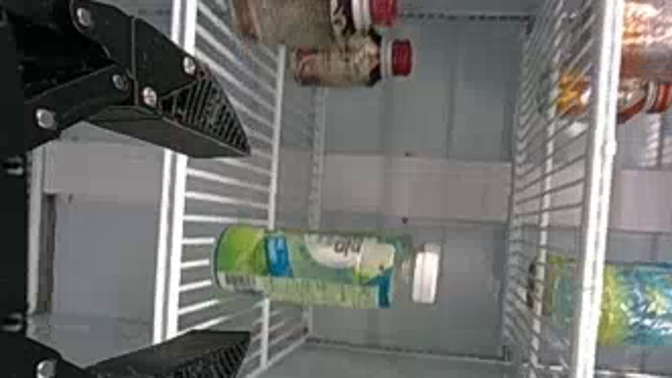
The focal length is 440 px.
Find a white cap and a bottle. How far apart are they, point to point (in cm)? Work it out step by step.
White cap: at (427, 269), depth ≈ 34.7 cm
Bottle: at (295, 25), depth ≈ 34.6 cm
Difference across the image ≈ 21.9 cm
Depth difference = 34.7 - 34.6 = 0.1 cm
Straight-line distance = sqrt(difference across the image^2 + depth difference^2) = sqrt(21.9^2 + 0.1^2) = 21.9 cm
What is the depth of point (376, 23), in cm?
35.4
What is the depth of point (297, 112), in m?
0.623
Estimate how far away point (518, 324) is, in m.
0.570
